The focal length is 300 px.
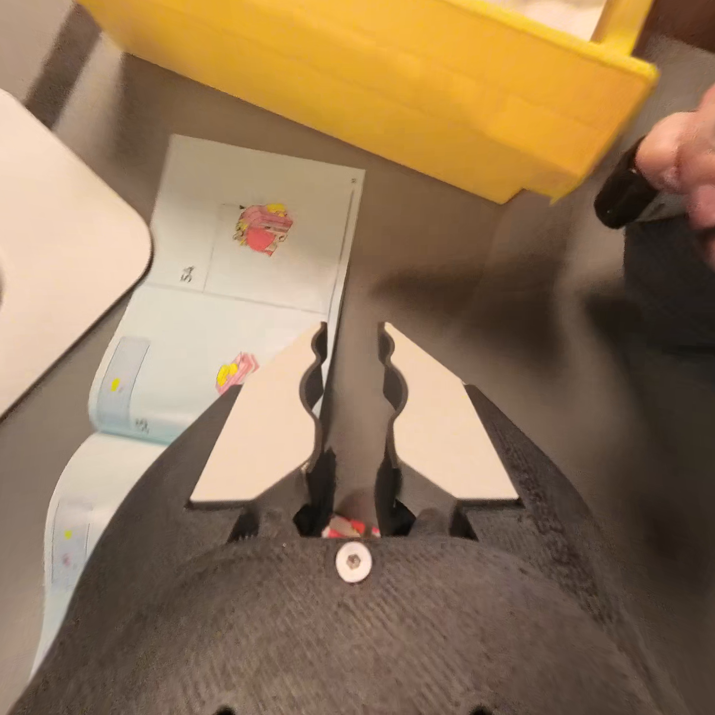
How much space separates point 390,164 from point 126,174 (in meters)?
0.17

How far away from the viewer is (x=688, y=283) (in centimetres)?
13.3

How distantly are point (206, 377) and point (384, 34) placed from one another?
0.17 metres

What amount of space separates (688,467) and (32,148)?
44.9 centimetres

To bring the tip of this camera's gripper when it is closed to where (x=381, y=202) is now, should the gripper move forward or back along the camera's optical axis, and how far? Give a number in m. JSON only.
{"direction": "forward", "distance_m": 0.039}

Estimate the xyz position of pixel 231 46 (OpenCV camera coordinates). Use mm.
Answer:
(-63, -154, 149)

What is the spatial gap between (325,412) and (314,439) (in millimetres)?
107

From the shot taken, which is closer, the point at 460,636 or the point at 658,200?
the point at 460,636

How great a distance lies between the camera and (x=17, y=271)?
179 millimetres

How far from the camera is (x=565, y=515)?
61 millimetres

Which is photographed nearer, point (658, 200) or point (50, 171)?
point (658, 200)

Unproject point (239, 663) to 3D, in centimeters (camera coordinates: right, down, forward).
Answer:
(-1.6, 4.1, 4.0)

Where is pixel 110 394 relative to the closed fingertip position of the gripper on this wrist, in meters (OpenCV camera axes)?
(-0.136, 0.035, 0.012)

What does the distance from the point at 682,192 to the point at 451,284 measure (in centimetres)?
10.0

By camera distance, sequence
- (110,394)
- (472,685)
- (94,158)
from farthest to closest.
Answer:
(94,158)
(110,394)
(472,685)

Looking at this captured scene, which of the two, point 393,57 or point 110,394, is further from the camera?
point 110,394

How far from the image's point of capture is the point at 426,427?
8.1cm

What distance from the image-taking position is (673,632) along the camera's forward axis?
18.0 cm

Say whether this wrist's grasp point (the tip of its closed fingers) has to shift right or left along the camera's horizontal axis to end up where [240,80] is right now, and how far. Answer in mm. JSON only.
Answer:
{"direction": "left", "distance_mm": 68}

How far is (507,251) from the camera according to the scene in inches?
7.53

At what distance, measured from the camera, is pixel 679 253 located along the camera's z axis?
0.13m

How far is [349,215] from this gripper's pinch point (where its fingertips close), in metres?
0.08

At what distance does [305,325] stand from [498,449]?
13.4 centimetres

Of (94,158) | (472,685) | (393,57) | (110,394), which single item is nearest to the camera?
(472,685)

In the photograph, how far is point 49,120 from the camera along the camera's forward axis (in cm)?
18.9

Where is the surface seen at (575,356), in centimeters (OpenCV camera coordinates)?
(13.7, 0.0, 18.8)

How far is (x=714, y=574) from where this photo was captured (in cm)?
18.2
